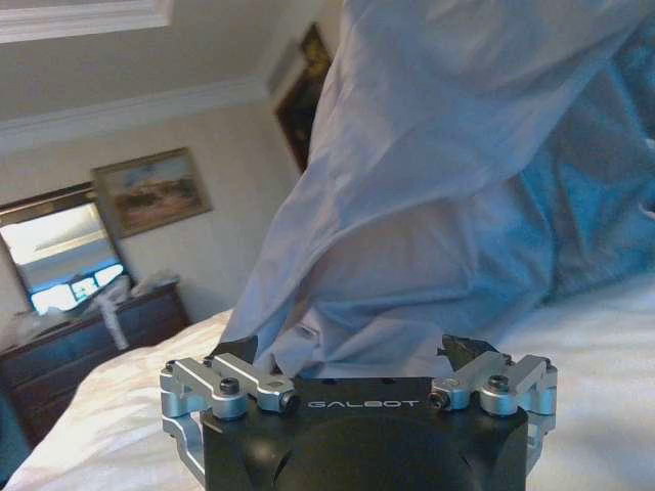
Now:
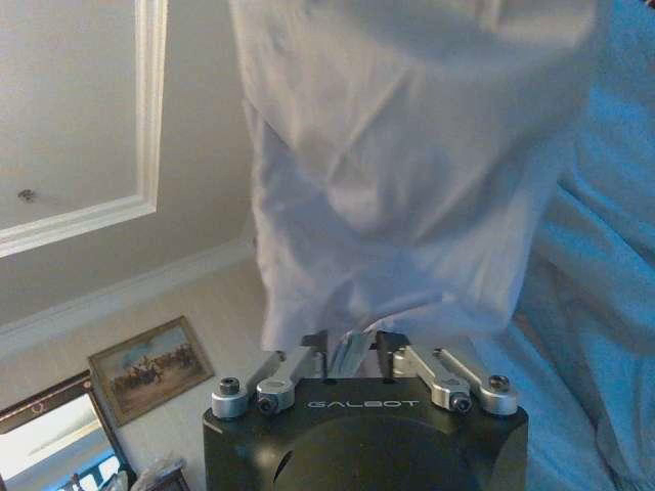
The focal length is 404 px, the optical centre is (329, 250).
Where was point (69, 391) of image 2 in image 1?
[73, 197]
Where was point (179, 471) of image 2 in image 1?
[174, 284]
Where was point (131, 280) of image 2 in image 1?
[135, 100]
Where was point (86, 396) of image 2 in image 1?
[90, 205]
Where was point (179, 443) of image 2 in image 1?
[176, 263]
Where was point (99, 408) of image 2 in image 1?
[103, 219]
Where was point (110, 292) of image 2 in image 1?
[113, 108]
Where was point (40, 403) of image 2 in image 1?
[45, 204]
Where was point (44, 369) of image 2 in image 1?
[48, 173]
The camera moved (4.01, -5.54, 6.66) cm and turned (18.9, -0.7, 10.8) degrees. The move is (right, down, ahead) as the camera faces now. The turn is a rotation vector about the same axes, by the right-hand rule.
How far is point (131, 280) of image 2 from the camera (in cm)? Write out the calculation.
Match in image 1: (135, 100)
Lens distortion: small
Corrected for the turn = (135, 100) rotated by (-18.9, 0.7, -10.8) degrees = (139, 275)
Parallax in x = 139 - 131 = 8 px, too small to triangulate
Depth by eye: about 364.1 cm
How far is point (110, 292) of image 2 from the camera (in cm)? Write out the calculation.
Match in image 1: (113, 108)
Lens distortion: small
Corrected for the turn = (113, 108) rotated by (-18.9, 0.7, -10.8) degrees = (119, 286)
Parallax in x = 119 - 110 = 9 px, too small to triangulate
Depth by eye: about 352.3 cm
